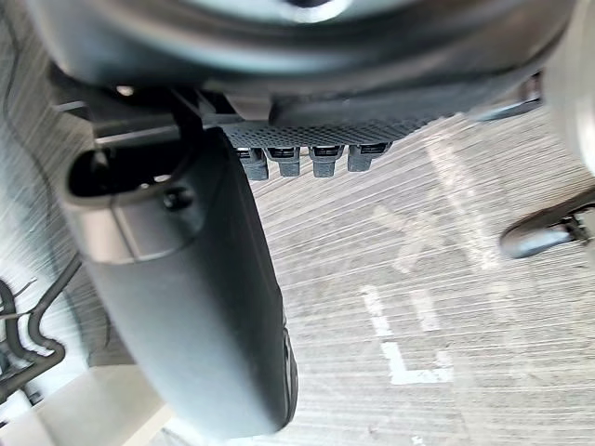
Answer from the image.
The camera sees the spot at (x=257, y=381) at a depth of 6.9 cm.
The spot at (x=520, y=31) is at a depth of 4.4 cm.
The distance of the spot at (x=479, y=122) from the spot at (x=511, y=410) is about 65.1 cm.
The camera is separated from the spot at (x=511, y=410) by 64.2 cm.
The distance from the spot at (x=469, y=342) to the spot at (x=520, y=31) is 75.4 cm.
